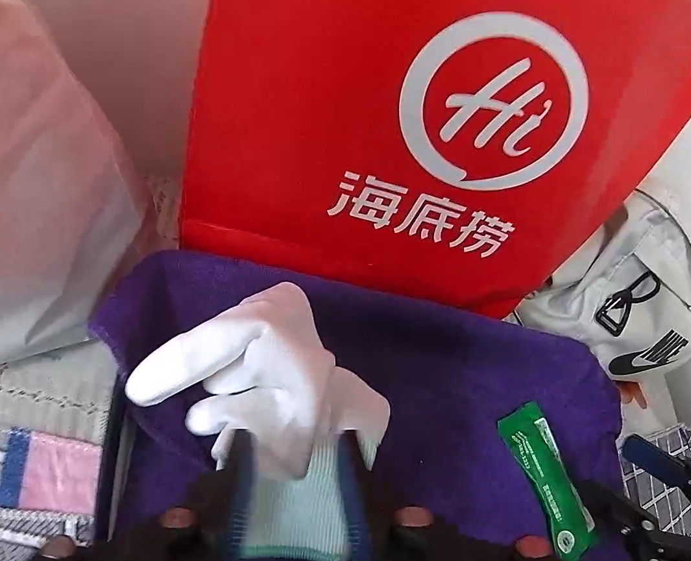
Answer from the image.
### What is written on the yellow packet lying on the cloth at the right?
The packet on the cloth is green, not yellow.

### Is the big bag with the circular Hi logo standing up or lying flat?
Standing up

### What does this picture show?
A white glove and a slim green packet lie on a purple cloth, with a large red bag standing behind them and other bags and fabrics around.

### Would you say the point located at (274,358) or the surface at (147,537) is farther from the camera?
the point located at (274,358)

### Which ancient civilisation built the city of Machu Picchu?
The Inca

